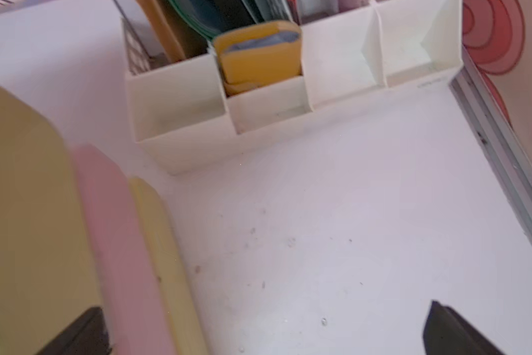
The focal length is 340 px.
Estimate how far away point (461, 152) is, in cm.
36.0
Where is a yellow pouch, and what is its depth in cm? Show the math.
Location: (252, 68)
Edges: (220, 66), (300, 44)
Apparent size = √((300 − 220)² + (66 − 44)²) = 83 px
True size ≈ 7.1 cm
Distance = focal length × true size / apparent size = 340 × 7.1 / 83 = 29.1 cm
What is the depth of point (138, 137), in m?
0.295
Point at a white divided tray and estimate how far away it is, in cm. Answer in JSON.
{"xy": [375, 51], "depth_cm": 35.1}
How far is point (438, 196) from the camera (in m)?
0.343
